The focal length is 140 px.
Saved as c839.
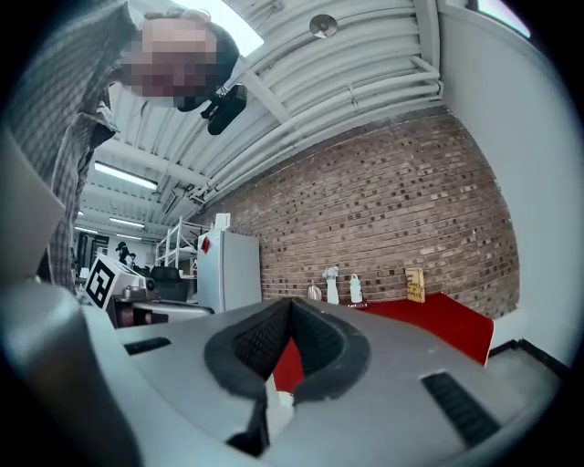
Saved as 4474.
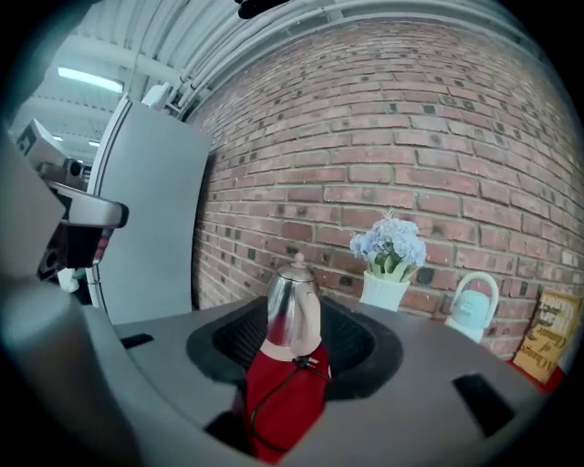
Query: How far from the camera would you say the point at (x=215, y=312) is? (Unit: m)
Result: 0.06
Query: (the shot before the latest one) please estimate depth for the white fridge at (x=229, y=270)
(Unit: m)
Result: 1.21
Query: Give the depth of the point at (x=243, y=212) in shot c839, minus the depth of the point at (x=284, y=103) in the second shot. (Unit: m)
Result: 1.53
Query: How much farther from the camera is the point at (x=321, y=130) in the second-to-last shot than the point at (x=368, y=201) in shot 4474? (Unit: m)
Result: 1.02
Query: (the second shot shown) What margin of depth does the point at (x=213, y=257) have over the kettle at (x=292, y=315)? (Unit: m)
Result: 0.42
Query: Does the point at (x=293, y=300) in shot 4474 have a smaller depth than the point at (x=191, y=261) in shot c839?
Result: Yep.
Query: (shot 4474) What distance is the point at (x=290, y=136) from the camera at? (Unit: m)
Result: 0.45
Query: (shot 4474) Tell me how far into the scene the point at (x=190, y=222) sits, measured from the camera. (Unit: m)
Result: 0.65
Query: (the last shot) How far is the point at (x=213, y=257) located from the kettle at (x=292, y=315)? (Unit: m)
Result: 0.59
